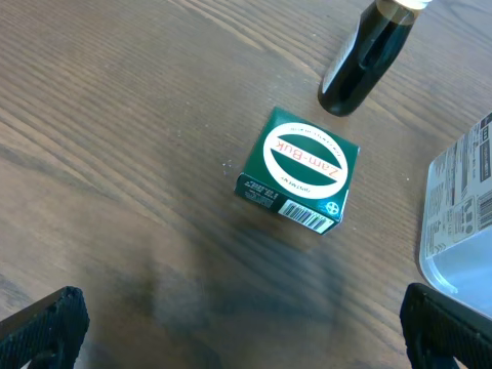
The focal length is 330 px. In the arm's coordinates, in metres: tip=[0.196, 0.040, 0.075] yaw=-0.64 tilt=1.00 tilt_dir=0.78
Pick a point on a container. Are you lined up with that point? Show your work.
Container: at (490, 260)
Going straight down, the gripper lands at: (192, 335)
Error right in the image ≈ 0.139 m
Error up in the image ≈ 0.033 m
Image right, in the arm's axes = (cos(yaw), sin(yaw)) = (cos(-0.64), sin(-0.64)) = (0.802, -0.597)
Image up, in the arm's axes = (-sin(yaw), cos(yaw)) = (0.597, 0.802)
Move = error right · image right + error up · image up = 0.139 · (0.802, -0.597) + 0.033 · (0.597, 0.802) = (0.131, -0.057) m
New position = tip + move = (0.196, 0.040) + (0.131, -0.057) = (0.327, -0.017) m
Distance to move = √(0.131² + (-0.057)²) = 0.143 m
Lined up (within 0.02 m)? 0.143 ≥ 0.02, so no
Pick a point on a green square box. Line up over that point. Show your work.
Green square box: at (296, 175)
Going straight down, the gripper lands at: (192, 335)
Error right in the image ≈ 0.053 m
Error up in the image ≈ 0.087 m
Image right, in the arm's axes = (cos(yaw), sin(yaw)) = (cos(-0.64), sin(-0.64)) = (0.802, -0.597)
Image up, in the arm's axes = (-sin(yaw), cos(yaw)) = (0.597, 0.802)
Move = error right · image right + error up · image up = 0.053 · (0.802, -0.597) + 0.087 · (0.597, 0.802) = (0.094, 0.038) m
New position = tip + move = (0.196, 0.040) + (0.094, 0.038) = (0.290, 0.078) m
Distance to move = √(0.094² + 0.038²) = 0.101 m
Already lined up (within 0.02 m)? 0.101 ≥ 0.02, so no
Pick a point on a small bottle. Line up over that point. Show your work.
Small bottle: at (367, 55)
Going straight down, the gripper lands at: (192, 335)
Error right in the image ≈ 0.095 m
Error up in the image ≈ 0.167 m
Image right, in the arm's axes = (cos(yaw), sin(yaw)) = (cos(-0.64), sin(-0.64)) = (0.802, -0.597)
Image up, in the arm's axes = (-sin(yaw), cos(yaw)) = (0.597, 0.802)
Move = error right · image right + error up · image up = 0.095 · (0.802, -0.597) + 0.167 · (0.597, 0.802) = (0.176, 0.077) m
New position = tip + move = (0.196, 0.040) + (0.176, 0.077) = (0.372, 0.117) m
Distance to move = √(0.176² + 0.077²) = 0.192 m
Already lined up (within 0.02 m)? 0.192 ≥ 0.02, so no
